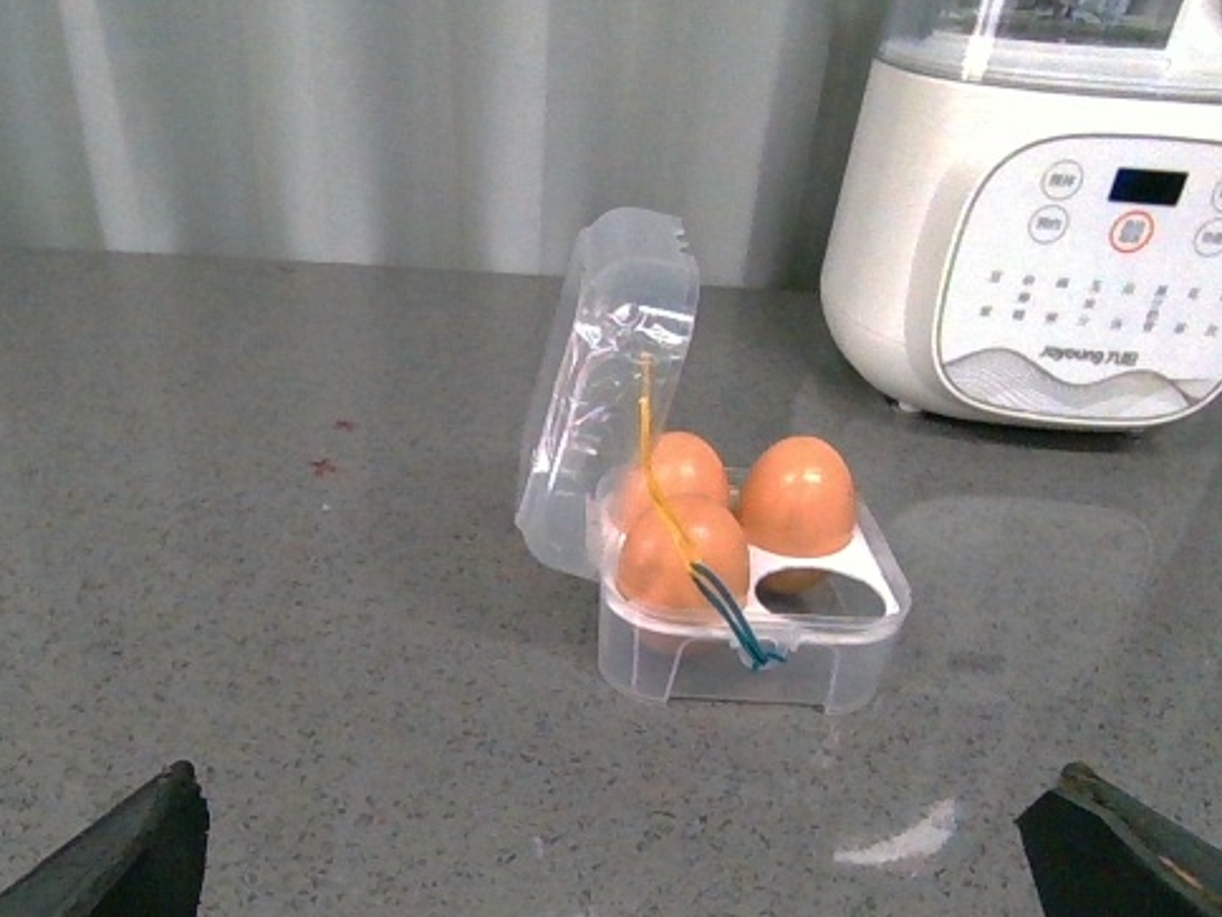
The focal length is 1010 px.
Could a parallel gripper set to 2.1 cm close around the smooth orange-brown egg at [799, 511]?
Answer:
nope
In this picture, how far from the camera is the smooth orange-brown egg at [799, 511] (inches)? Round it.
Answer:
around 14 in
